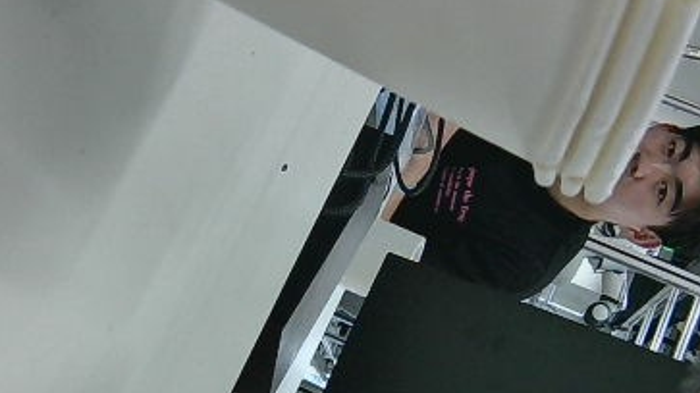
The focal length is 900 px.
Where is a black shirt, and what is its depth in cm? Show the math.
Pixel: (492, 226)
Edges: (434, 181), (555, 274)
Apparent span = sqrt((555 - 434)**2 + (274 - 181)**2) = 153 px
True span ~ 24.1 cm
Distance = focal length * true span / apparent span = 900 * 24.1 / 153 = 141.8 cm
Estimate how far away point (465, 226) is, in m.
1.402
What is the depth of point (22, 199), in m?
0.200
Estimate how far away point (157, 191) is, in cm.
26.7
